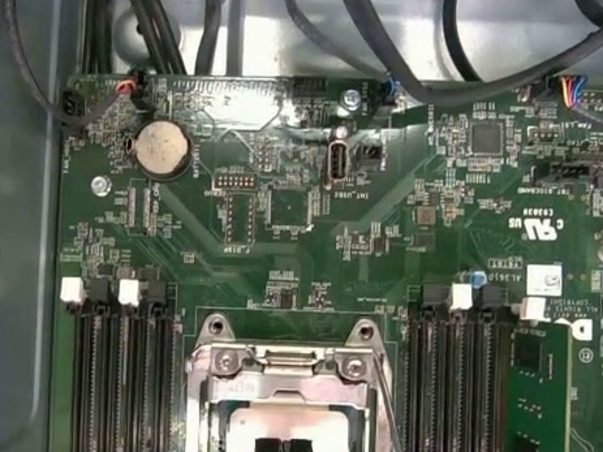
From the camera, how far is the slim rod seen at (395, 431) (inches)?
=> 7.4 in.
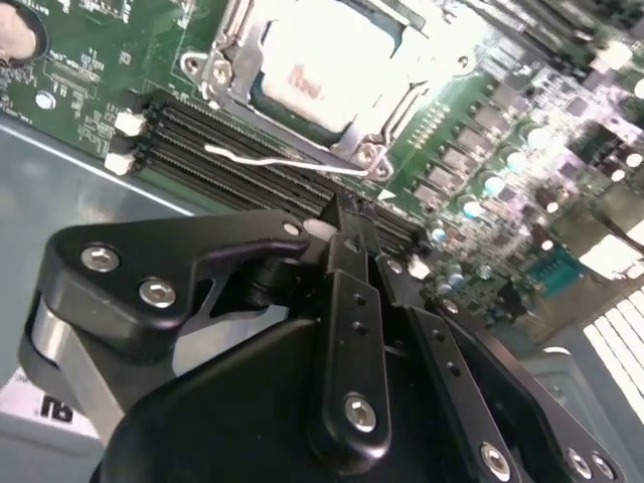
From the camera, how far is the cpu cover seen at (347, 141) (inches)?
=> 6.8 in.
